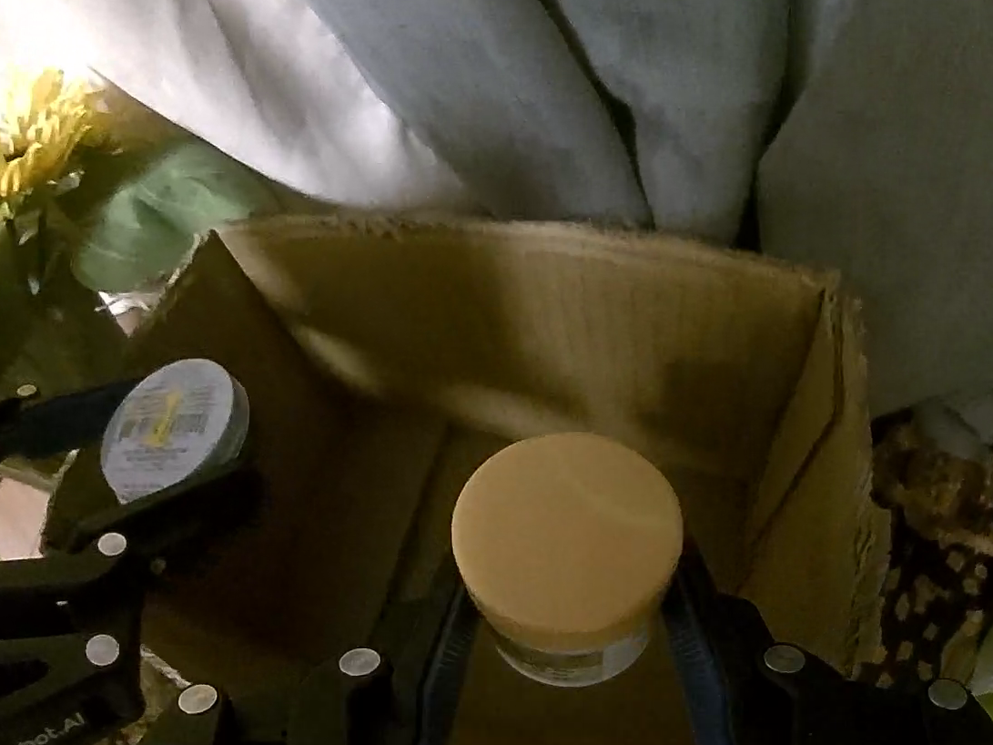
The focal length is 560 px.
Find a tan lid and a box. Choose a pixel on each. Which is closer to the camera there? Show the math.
Tan lid: pixel (567, 528), depth ≈ 9.4 cm
Box: pixel (390, 352), depth ≈ 23.1 cm
Comparison: 9.4 < 23.1
Closer to the camera: tan lid
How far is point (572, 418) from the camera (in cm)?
24.0
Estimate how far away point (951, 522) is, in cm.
22.4
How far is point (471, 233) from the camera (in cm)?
16.0
